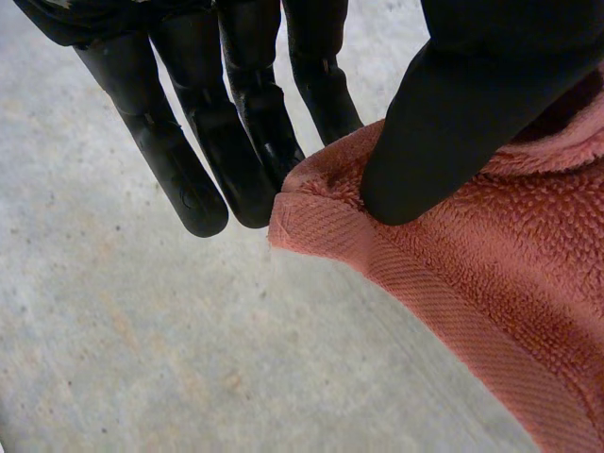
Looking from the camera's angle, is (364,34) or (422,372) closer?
(422,372)

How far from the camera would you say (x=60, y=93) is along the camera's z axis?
2.447ft

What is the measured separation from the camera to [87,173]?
0.691 metres

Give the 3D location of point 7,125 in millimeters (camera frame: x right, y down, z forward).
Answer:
(-582, -204, 722)

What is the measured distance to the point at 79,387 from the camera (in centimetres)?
57.2

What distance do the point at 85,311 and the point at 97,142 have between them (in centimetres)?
32.3

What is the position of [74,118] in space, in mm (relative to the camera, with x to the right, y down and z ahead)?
(-454, -221, 729)

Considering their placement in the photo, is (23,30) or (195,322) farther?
(23,30)

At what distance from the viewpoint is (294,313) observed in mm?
609

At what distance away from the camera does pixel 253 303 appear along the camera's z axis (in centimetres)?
61.4

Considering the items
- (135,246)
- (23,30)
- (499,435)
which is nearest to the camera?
(499,435)

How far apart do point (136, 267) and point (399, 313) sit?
0.452 m

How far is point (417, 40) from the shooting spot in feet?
2.618

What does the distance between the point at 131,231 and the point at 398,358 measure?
0.503 metres

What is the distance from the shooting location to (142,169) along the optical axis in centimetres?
69.4

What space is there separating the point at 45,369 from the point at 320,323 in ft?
1.449

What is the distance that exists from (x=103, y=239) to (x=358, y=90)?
0.564m

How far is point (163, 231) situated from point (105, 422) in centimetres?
31.0

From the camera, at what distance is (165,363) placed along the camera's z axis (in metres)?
0.584

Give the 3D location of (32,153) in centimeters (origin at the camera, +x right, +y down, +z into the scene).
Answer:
(-51.8, -14.6, 70.3)

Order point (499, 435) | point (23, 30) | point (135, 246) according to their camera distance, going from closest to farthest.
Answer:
1. point (499, 435)
2. point (135, 246)
3. point (23, 30)

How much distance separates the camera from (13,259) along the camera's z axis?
63.8 cm
